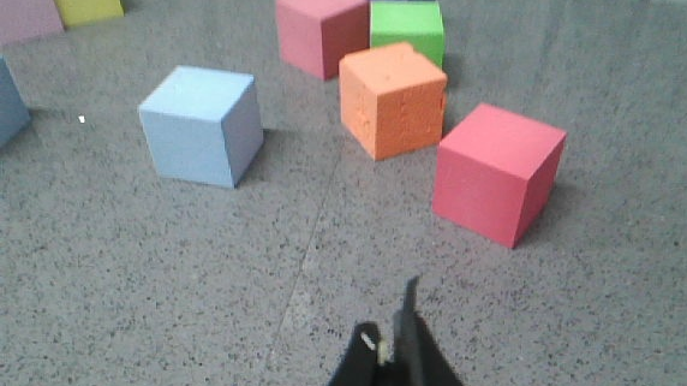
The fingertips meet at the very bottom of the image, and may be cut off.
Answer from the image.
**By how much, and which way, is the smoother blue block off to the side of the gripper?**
Left 12.4 centimetres

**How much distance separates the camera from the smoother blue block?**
39.3 centimetres

